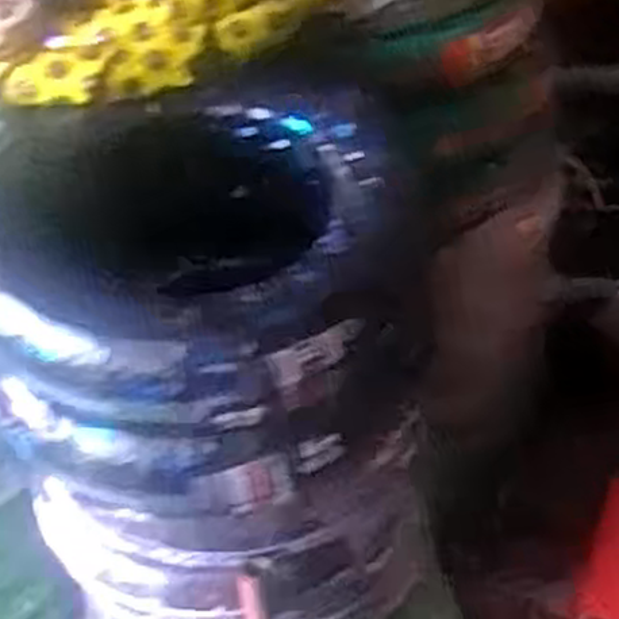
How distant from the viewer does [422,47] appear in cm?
116.0

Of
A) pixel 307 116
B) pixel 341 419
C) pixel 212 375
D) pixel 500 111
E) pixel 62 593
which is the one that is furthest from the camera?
pixel 62 593

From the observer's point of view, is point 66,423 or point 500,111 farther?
point 500,111

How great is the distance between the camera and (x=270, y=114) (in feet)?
3.333

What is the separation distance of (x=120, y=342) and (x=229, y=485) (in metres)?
0.159

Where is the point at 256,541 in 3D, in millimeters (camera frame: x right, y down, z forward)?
(-45, 195, 928)

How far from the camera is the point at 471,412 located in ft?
5.104

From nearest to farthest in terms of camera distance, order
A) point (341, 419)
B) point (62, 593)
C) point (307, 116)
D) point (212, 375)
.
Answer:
point (212, 375), point (341, 419), point (307, 116), point (62, 593)

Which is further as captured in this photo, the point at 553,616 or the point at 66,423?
the point at 553,616

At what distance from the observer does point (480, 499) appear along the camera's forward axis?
1.654m

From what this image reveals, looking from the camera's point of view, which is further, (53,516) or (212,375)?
(53,516)

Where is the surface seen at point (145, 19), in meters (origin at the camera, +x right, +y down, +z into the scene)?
(-0.155, -0.274, 1.010)

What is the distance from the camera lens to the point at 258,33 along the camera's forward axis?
1.000 metres

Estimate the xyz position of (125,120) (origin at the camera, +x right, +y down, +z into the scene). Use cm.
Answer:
(-17.3, -17.7, 100.8)

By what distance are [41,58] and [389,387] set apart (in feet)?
1.488

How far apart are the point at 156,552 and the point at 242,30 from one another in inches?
18.79

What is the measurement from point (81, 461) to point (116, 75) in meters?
0.360

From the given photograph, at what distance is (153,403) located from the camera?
804 millimetres

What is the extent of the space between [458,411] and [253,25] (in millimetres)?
740

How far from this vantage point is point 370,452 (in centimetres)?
91.3

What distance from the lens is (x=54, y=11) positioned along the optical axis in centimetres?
102.3

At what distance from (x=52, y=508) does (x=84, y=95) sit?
383 mm

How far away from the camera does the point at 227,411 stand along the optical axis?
2.654ft
